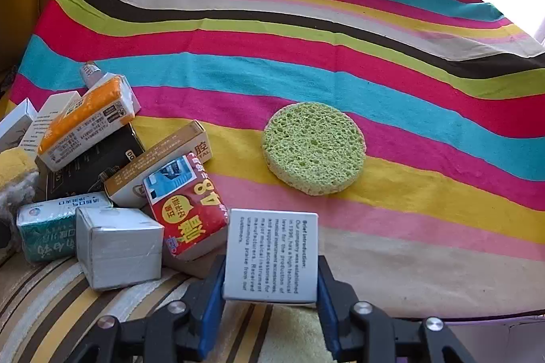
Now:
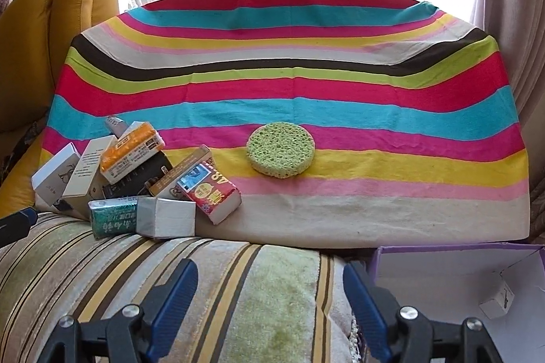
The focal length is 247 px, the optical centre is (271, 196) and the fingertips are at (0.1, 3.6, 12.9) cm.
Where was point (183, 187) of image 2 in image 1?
[150, 192]
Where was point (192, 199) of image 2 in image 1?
[158, 221]
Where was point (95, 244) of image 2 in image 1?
[25, 274]
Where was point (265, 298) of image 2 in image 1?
out of view
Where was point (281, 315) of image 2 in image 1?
out of view
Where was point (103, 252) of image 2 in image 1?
[32, 296]
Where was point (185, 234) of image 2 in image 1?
[149, 277]
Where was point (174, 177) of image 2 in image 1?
[141, 170]
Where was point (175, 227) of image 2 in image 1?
[128, 270]
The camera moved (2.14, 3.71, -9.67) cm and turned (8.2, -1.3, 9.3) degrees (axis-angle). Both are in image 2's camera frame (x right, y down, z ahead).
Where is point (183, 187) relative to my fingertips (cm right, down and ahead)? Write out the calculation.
In image 1: (150, 192)
Lens distortion: small
Corrected for the turn = (150, 192) rotated by (-8.2, 1.3, -9.3) degrees = (159, 247)
Shift in y = 247 − 187 = 60 px
Pixels from centre = 247 − 196 = 51 px
Depth = (focal length × move down − pixels from centre × move ahead) ÷ shift = (247 × 3.71 − 51 × (-9.67)) ÷ 60 = (916.37 − (-493.17)) ÷ 60 = 1409.54 ÷ 60 = 23.5 cm
Right of the camera ≈ -8.7 cm
Down from the camera ≈ -1.0 cm
From the fingertips = (right, down, depth) − fingertips = (-8.7, -1.0, 23.5) − (0.1, 3.6, 12.9) = (-8.8, -4.6, 10.6) cm
Between the fingers? no
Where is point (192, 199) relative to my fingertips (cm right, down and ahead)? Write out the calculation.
In image 1: (158, 221)
Lens distortion: small
Corrected for the turn = (158, 221) rotated by (-8.2, 1.3, -9.3) degrees = (170, 275)
Shift in y = 275 − 199 = 76 px
Pixels from centre = 275 − 196 = 79 px
Depth = (focal length × move down − pixels from centre × move ahead) ÷ shift = (247 × 3.71 − 79 × (-9.67)) ÷ 76 = (916.37 − (-763.93)) ÷ 76 = 1680.3 ÷ 76 = 22.1 cm
Right of the camera ≈ -7.3 cm
Down from the camera ≈ 0.3 cm
From the fingertips = (right, down, depth) − fingertips = (-7.3, 0.3, 22.1) − (0.1, 3.6, 12.9) = (-7.4, -3.3, 9.2) cm
Between the fingers? no
